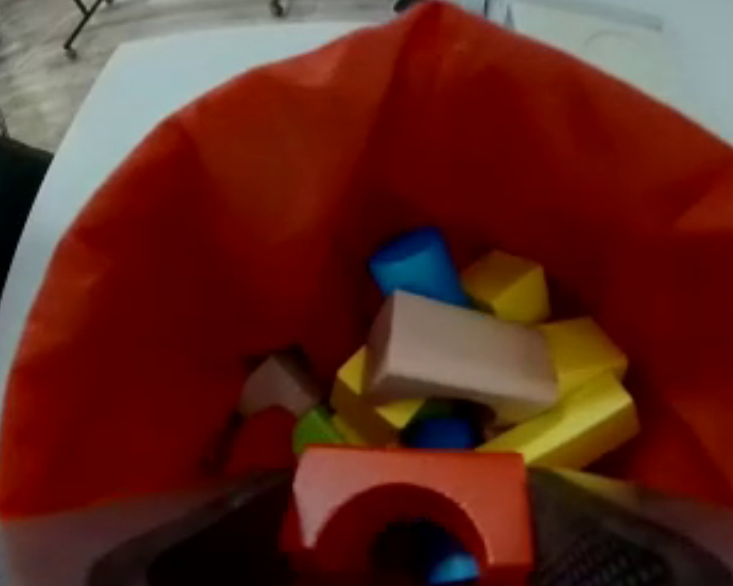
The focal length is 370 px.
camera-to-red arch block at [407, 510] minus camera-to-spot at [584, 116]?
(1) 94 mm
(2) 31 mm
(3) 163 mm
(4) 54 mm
(2) 31 mm
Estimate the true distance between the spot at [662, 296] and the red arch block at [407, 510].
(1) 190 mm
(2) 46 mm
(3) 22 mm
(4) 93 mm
(4) 93 mm
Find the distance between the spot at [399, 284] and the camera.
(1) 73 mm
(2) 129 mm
(2) 129 mm
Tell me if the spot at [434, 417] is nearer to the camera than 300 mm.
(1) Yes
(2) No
(1) Yes
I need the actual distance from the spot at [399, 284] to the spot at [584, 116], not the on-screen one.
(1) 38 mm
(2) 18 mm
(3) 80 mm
(3) 80 mm
